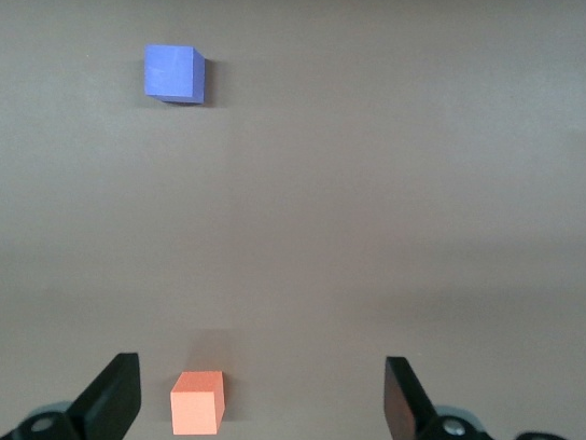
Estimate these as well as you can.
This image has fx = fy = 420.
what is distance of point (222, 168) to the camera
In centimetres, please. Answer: Roughly 58 centimetres.
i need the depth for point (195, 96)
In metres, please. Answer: Roughly 0.53 metres.
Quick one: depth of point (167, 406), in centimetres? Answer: Roughly 63 centimetres.
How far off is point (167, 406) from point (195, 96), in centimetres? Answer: Roughly 46 centimetres.
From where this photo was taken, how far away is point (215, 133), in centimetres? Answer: Roughly 57 centimetres.
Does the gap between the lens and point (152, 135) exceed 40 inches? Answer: Nope.
